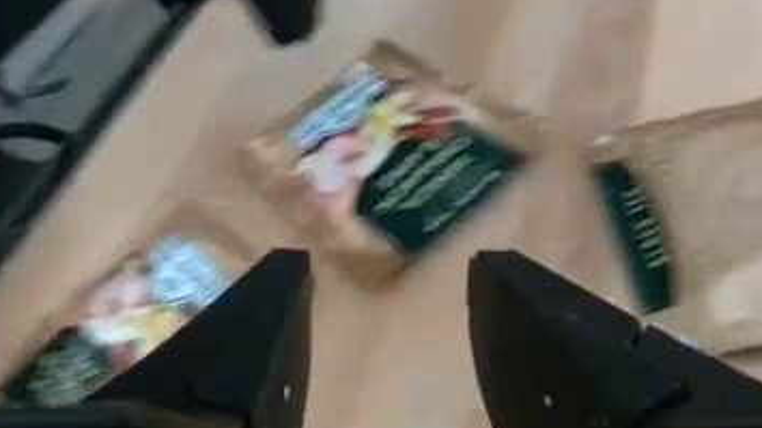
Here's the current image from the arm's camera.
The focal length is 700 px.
left/right shift for the brown packet located at column 397, row 149:
0.012 m to the right
the dark green label located at column 636, row 226 left/right of gripper:
Right
the brown packet located at column 397, row 149 depth along approach from fingertips:
0.098 m
